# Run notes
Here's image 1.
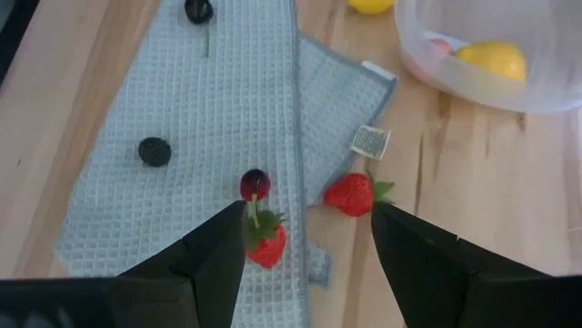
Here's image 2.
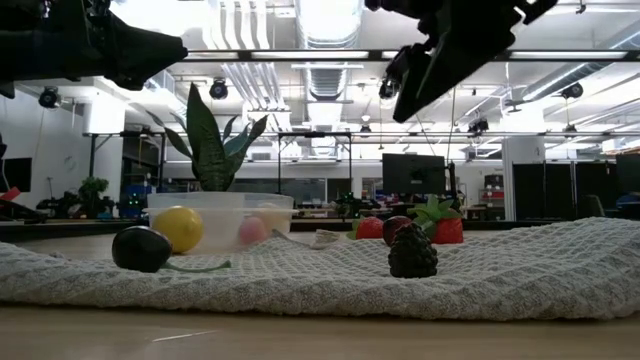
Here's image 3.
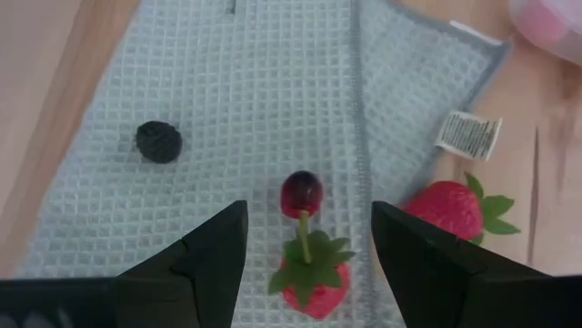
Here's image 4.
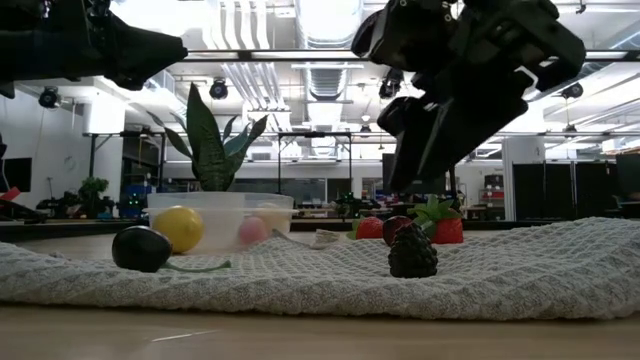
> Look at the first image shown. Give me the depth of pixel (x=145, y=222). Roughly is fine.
8 inches
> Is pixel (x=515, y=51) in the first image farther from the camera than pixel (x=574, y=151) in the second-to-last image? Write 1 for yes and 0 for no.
1
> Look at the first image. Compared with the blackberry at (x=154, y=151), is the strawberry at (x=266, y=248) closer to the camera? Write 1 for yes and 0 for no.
1
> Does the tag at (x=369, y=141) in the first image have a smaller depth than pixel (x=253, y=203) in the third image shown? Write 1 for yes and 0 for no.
0
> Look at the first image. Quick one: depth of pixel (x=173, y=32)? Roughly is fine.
10 inches
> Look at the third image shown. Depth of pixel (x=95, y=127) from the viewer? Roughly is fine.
7 inches
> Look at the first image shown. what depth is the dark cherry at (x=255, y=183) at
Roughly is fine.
8 inches
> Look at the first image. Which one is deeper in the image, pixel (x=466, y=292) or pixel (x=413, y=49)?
pixel (x=413, y=49)
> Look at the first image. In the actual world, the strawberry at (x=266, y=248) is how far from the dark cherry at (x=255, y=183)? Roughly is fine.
2 inches
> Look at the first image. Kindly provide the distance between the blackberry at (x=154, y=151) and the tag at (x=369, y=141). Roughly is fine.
6 inches
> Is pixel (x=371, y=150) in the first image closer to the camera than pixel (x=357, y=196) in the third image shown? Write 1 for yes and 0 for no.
0
